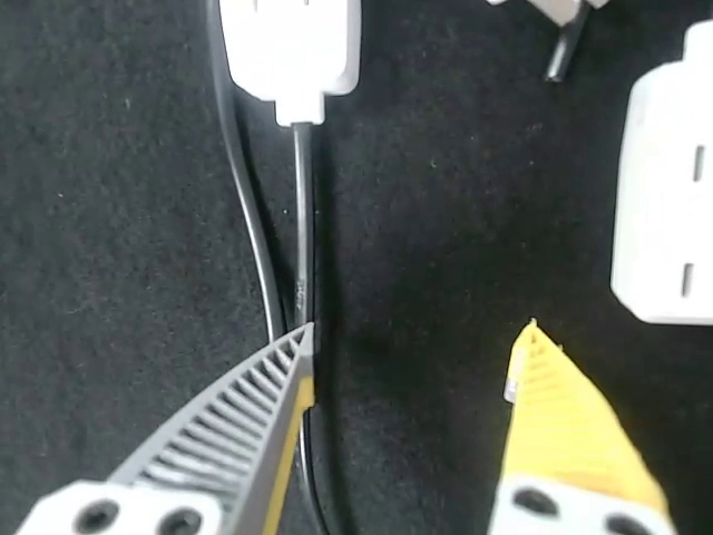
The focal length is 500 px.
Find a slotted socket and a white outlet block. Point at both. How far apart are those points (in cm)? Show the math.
Slotted socket: pixel (668, 202), depth: about 10.0 cm
White outlet block: pixel (292, 44), depth: about 11.1 cm
Offset across the image: about 8.4 cm
Depth offset = 11.1 - 10.0 = 1.1 cm
Total distance = sqrt(offset across the image^2 + depth offset^2) = sqrt(8.4^2 + 1.1^2) = 8.5 cm
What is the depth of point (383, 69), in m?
0.123
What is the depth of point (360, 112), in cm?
12.5
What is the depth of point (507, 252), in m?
0.120
